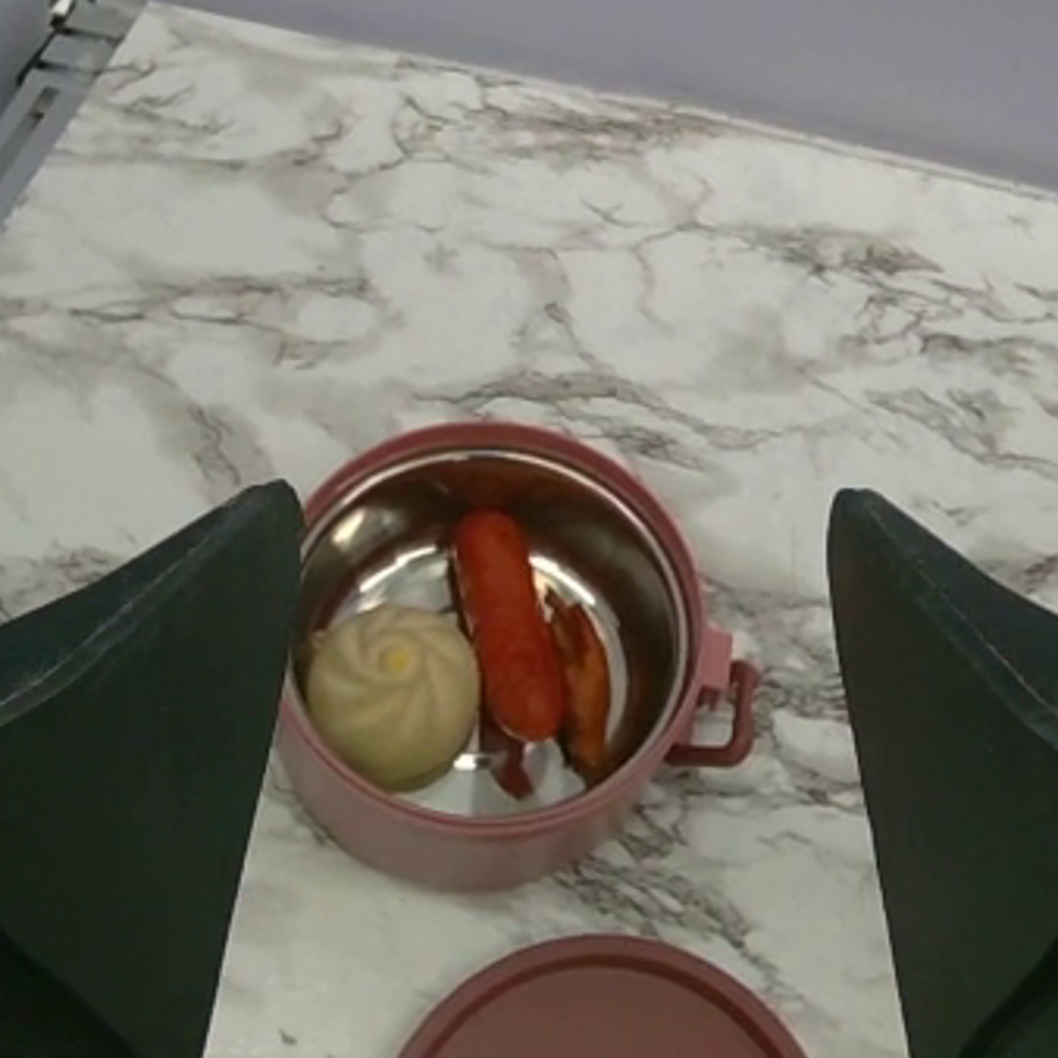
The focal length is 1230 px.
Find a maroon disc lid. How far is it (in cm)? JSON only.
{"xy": [583, 1018], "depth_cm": 38.3}
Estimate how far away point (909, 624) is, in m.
0.111
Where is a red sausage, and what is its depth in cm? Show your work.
Pixel: (493, 552)
Opposite edges: (470, 636), (543, 618)
Apparent span = sqrt((543 - 470)^2 + (636 - 618)^2) = 75 px
True span ≈ 2.6 cm
Depth = focal length * true span / apparent span = 1230 * 2.6 / 75 = 42.6 cm
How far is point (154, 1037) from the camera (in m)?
0.103
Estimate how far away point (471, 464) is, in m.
0.445
